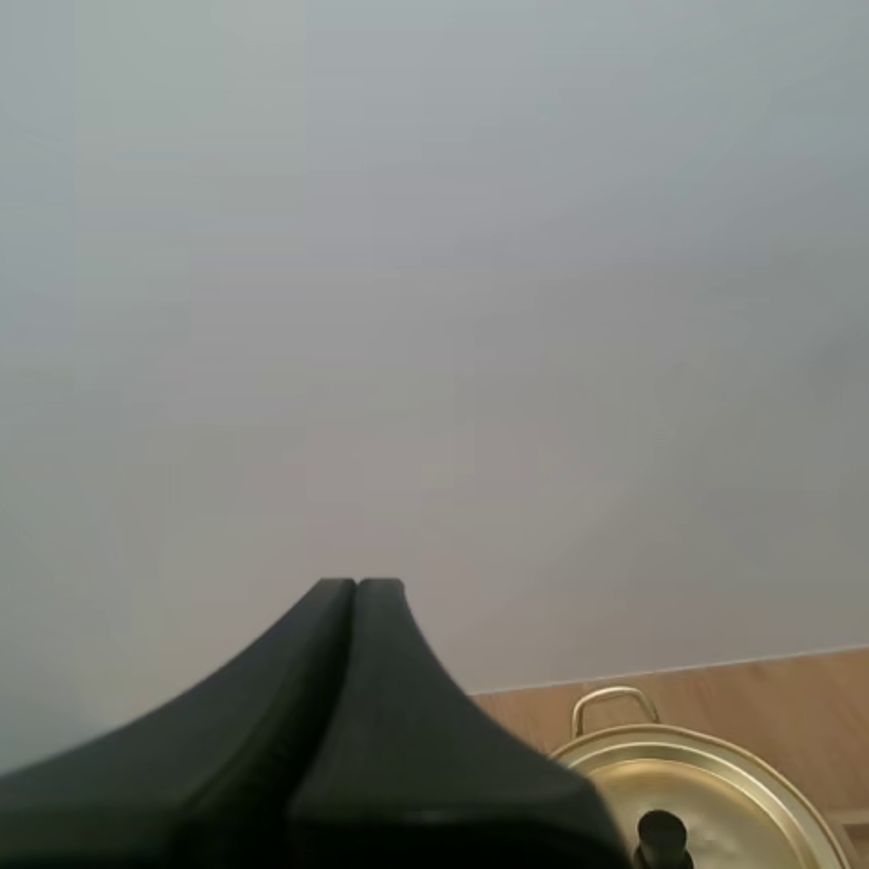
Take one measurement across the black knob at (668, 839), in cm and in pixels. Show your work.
Actual size ≈ 2.2 cm
Endpoints: (639, 839), (687, 839)
Size in pixels = 687 - 639 = 48 px
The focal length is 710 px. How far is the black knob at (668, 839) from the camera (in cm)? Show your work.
Depth = focal length * actual size / size in pixels = 710 * 2.2 / 48 = 32.5 cm
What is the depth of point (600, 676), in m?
0.560
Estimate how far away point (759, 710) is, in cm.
50.8
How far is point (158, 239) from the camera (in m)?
0.407
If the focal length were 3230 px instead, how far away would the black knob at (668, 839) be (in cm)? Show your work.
Depth = focal length * actual size / size in pixels = 3230 * 2.2 / 48 = 148.0 cm
